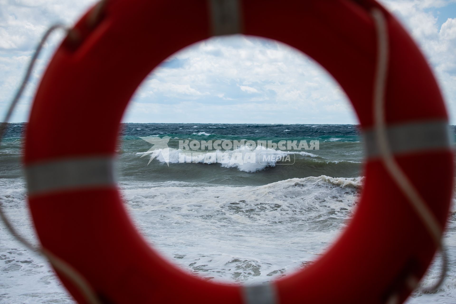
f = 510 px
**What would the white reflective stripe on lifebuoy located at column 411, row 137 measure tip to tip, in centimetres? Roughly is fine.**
15 cm

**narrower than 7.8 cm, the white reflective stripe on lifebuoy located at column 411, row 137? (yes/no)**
yes

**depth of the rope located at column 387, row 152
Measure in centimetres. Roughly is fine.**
83 cm

